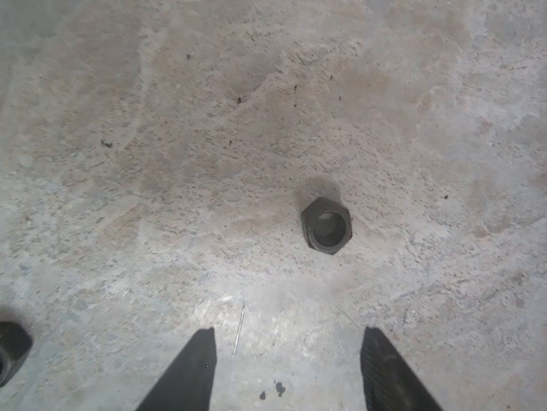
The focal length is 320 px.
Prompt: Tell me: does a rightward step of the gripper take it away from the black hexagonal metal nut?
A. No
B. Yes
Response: A. No

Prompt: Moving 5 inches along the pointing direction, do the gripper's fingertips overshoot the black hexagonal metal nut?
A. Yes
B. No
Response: A. Yes

